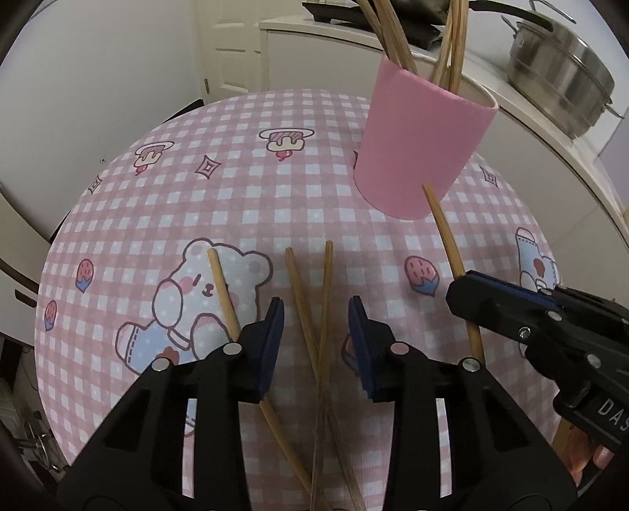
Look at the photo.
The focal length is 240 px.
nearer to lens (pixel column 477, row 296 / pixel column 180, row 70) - pixel column 477, row 296
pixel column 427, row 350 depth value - 0.133 m
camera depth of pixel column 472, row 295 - 0.082 m
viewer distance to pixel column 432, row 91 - 0.093 m
